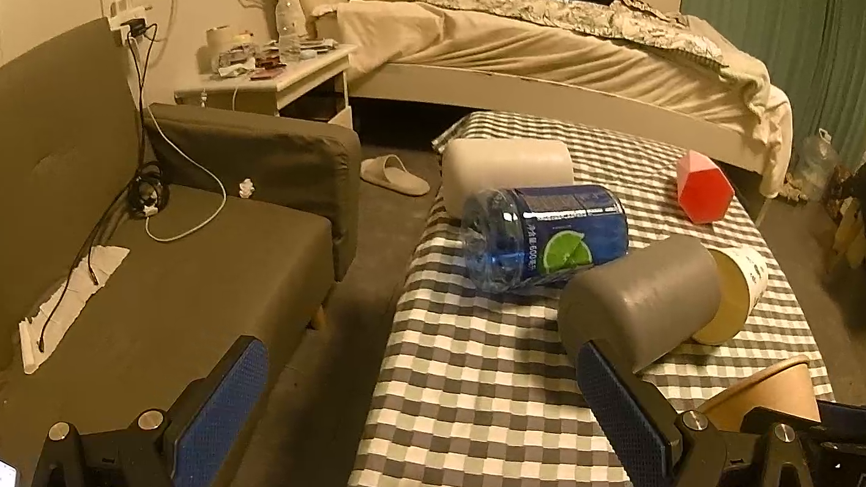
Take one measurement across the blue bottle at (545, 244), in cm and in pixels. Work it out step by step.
Real size: about 6.3 cm
Endpoints: (542, 188), (548, 282)
Size in the image = sqrt((548 - 542)^2 + (282 - 188)^2) = 94 px
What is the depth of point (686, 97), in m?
1.034
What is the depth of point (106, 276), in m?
0.509
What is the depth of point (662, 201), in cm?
36.4
